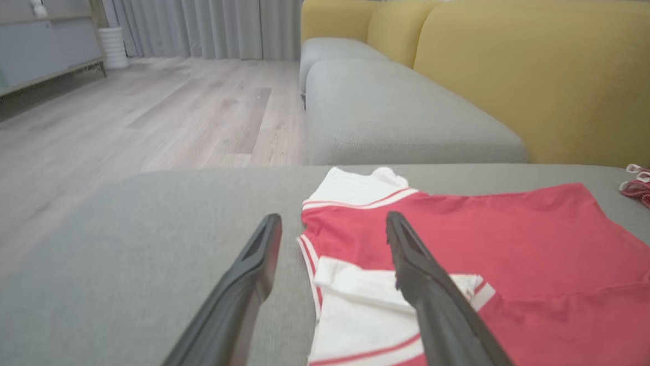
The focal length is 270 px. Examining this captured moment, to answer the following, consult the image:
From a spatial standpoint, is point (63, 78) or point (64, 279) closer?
point (64, 279)

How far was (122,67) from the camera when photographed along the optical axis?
2.786m

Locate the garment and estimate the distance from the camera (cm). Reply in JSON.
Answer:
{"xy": [530, 252], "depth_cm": 27.9}

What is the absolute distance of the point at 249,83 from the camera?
8.146 ft

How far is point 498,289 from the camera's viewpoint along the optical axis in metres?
0.237

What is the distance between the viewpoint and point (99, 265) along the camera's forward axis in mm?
269

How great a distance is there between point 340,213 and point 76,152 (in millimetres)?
1521

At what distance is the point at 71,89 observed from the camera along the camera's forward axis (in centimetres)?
212.4

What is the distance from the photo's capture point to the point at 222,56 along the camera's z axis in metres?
3.524

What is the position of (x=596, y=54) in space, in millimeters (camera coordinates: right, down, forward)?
(615, -294, 576)

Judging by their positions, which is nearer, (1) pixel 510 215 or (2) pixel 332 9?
(1) pixel 510 215

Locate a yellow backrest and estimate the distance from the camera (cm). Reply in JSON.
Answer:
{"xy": [542, 70], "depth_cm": 71.2}

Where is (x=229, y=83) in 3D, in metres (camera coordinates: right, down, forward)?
(-0.846, -0.885, 2.445)

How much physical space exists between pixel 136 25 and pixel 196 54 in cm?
72.2

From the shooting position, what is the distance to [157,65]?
2.991 m

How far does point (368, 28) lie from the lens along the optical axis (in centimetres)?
259.9

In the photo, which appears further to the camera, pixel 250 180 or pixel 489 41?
pixel 489 41

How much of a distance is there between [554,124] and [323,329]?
2.638 ft

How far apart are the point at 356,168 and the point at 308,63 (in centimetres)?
149.4
